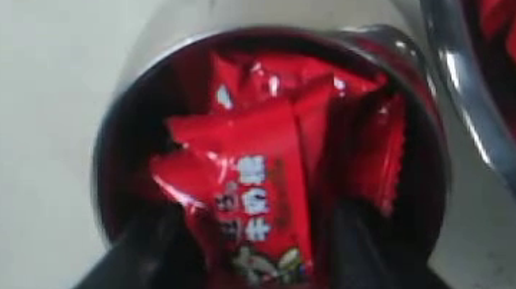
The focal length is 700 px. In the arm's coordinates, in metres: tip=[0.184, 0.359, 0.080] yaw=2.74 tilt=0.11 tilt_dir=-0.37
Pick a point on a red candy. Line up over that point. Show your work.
Red candy: pixel (254, 213)
Spot straight below the gripper: (260, 248)
Error right in the image ≈ -0.001 m
Error up in the image ≈ 0.006 m
Image right, in the arm's axes = (cos(yaw), sin(yaw)) = (cos(2.74), sin(2.74)) = (-0.920, 0.391)
Image up, in the arm's axes = (-sin(yaw), cos(yaw)) = (-0.391, -0.920)
Move = error right · image right + error up · image up = -0.001 · (-0.920, 0.391) + 0.006 · (-0.391, -0.920) = (-0.001, -0.006) m
New position = tip + move = (0.184, 0.359) + (-0.001, -0.006) = (0.183, 0.353) m
Distance to move = √((-0.001)² + (-0.006)²) = 0.006 m
Already lined up (within 0.02 m)? 0.006 < 0.02, so yes
